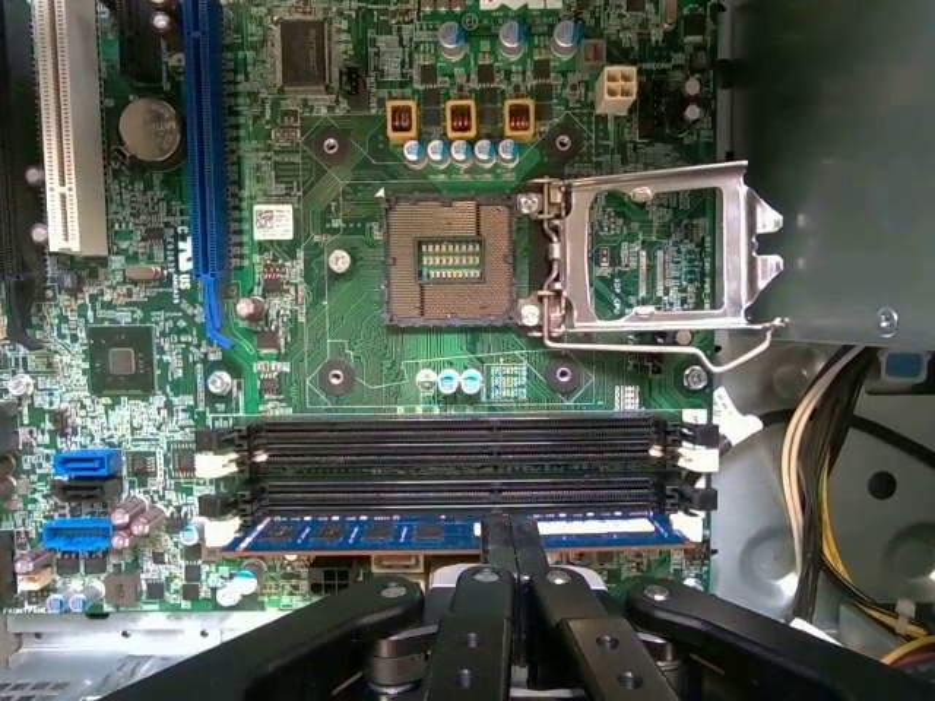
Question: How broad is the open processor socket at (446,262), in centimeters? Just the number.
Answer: 4.0

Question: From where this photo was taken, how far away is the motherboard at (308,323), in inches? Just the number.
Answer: 7.5

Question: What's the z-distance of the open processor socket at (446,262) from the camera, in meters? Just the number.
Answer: 0.188

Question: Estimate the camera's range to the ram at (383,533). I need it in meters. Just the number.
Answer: 0.170

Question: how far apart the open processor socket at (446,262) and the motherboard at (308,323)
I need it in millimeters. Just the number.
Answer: 50

